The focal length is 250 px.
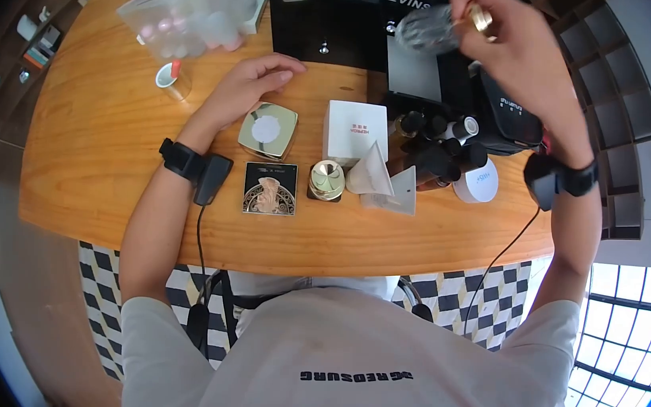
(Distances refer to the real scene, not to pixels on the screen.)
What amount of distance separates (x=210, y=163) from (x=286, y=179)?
0.102m

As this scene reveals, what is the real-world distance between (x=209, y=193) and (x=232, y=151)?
71 millimetres

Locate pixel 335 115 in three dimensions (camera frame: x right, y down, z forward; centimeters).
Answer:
(1.1, -10.3, 27.3)

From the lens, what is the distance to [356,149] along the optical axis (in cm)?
27.3

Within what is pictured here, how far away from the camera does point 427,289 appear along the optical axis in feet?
3.775

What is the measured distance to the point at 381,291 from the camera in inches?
19.85

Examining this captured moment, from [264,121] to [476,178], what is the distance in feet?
1.052

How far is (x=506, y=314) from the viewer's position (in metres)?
1.235

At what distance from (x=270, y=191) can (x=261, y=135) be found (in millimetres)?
72

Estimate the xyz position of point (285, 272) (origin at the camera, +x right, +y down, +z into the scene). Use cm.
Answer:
(-5.6, 9.6, 33.0)

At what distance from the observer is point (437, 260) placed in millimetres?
355

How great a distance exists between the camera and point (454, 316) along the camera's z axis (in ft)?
3.806

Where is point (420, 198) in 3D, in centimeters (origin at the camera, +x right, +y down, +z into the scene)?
(14.4, -0.7, 35.4)

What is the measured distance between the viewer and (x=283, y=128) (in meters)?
0.290

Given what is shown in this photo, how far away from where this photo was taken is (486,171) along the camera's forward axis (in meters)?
0.333

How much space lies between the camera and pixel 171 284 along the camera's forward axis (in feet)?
3.275
